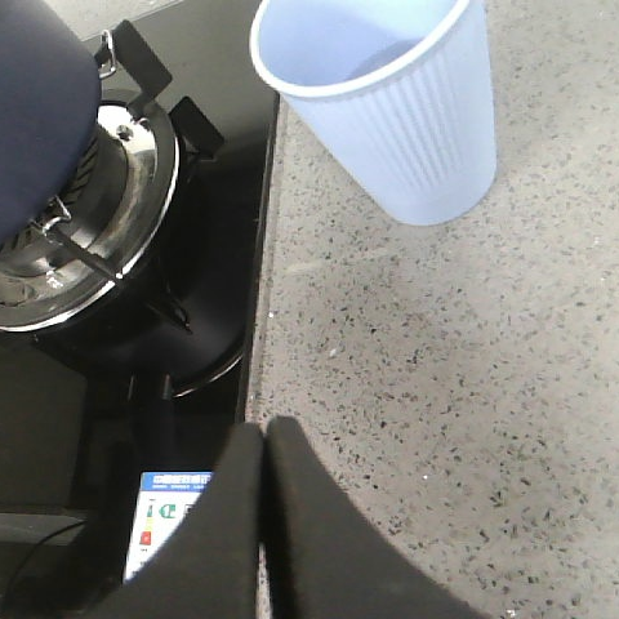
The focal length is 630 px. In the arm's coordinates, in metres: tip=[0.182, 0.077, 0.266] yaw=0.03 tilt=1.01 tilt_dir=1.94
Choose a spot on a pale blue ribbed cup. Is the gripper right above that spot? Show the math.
Pale blue ribbed cup: pixel (387, 78)
Spot straight below the gripper: (466, 573)
Error right in the picture: about 0.028 m (measured in the arm's xy plane; from this camera angle, the point appears left of the landing spot)
Error up in the picture: about 0.129 m
Picture right, in the arm's axes = (cos(yaw), sin(yaw)) = (cos(0.03), sin(0.03)) = (1.000, 0.030)
Picture up, in the arm's axes = (-sin(yaw), cos(yaw)) = (-0.030, 1.000)
Move = error right * picture right + error up * picture up = 0.028 * (1.000, 0.030) + 0.129 * (-0.030, 1.000) = (0.024, 0.130) m
Goal = tip + move = (0.182, 0.077) + (0.024, 0.130) = (0.206, 0.207) m
Distance to move = sqrt(0.024^2 + 0.130^2) = 0.132 m
Lined up (within 0.02 m)? 0.132 >= 0.02, so no
